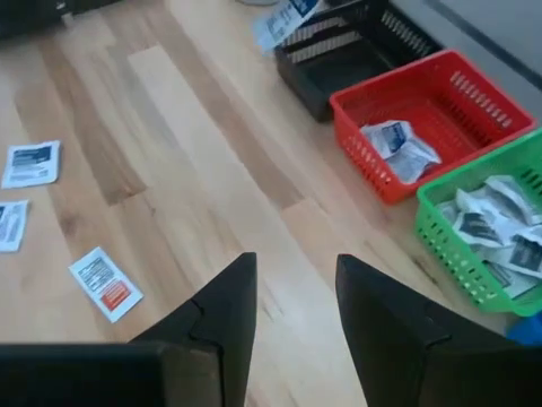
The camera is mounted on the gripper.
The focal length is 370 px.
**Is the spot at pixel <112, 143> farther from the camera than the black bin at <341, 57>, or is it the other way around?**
black bin at <341, 57>

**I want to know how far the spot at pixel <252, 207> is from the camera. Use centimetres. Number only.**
34.0

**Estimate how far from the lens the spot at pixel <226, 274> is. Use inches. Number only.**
3.5

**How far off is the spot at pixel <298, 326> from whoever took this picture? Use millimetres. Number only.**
291

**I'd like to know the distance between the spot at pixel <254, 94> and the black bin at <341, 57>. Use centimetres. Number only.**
11.9

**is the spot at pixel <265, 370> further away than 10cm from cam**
Yep.

